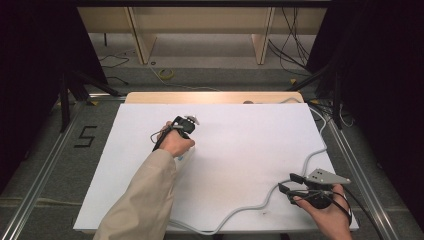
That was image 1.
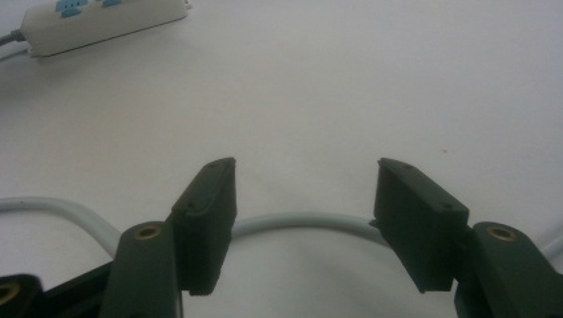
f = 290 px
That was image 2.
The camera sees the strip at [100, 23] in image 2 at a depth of 30.1 centimetres.
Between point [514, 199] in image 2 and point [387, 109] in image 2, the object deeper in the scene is point [387, 109] in image 2.
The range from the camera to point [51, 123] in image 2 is 23.0 centimetres.
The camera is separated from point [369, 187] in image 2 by 17.1 centimetres.
